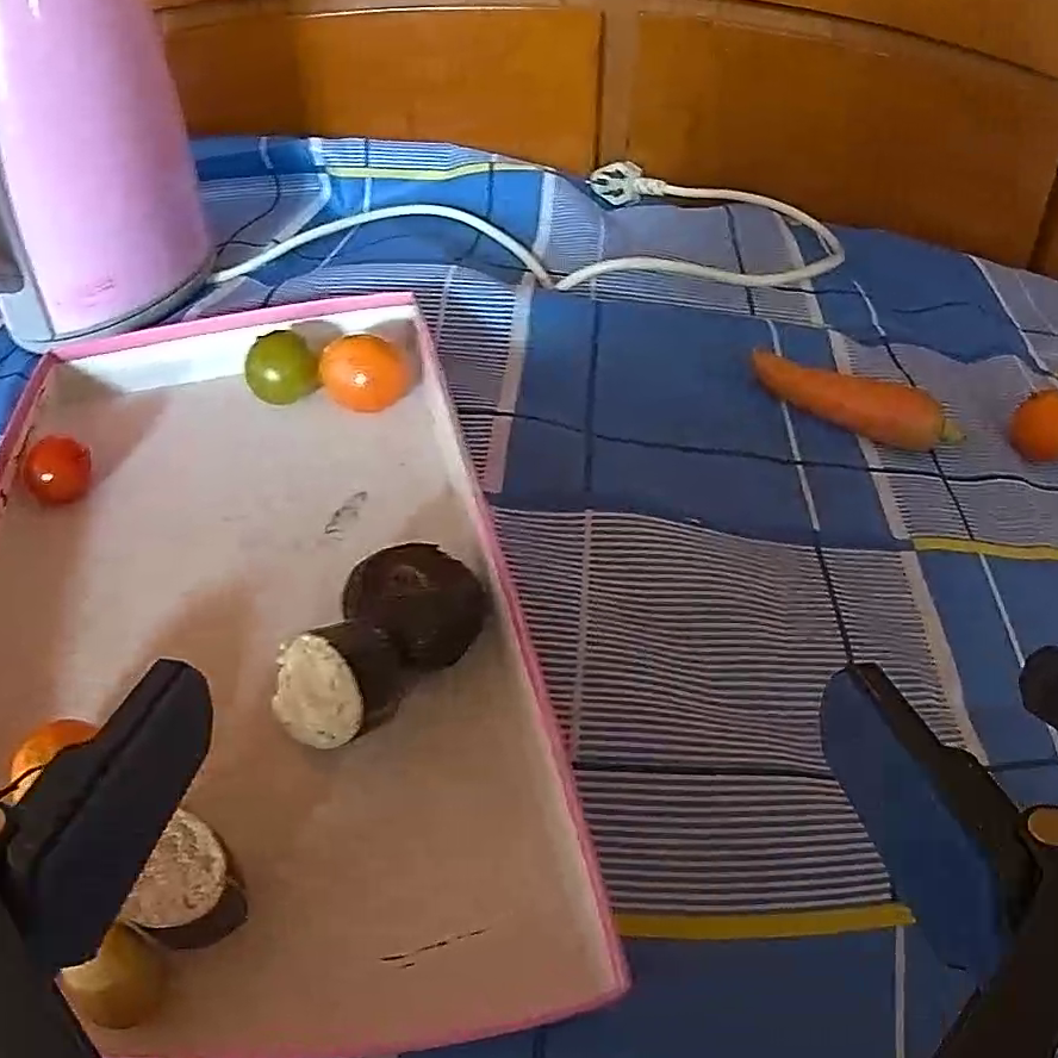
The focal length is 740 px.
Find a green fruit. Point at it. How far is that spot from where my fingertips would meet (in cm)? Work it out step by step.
Where the fingertips would meet: pixel (512, 641), depth ≈ 13.1 cm
Green fruit: pixel (279, 369), depth ≈ 30.3 cm
Ahead = object depth - fingertip depth = 30.3 - 13.1 = 17.2 cm
Right of the fingertips ≈ -10.1 cm
Down from the fingertips ≈ -6.9 cm
Distance = sqrt(ahead^2 + right^2 + down^2) = sqrt(17.2^2 + (-10.1)^2 + (-6.9)^2) = 21.1 cm
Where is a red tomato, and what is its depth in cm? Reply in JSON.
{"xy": [54, 461], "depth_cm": 25.7}
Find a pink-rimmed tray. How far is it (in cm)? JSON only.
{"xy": [417, 870], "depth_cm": 16.9}
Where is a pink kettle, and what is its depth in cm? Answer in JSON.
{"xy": [54, 74], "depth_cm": 27.1}
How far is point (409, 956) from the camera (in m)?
0.15
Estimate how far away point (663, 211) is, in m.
0.48
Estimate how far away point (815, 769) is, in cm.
19.7
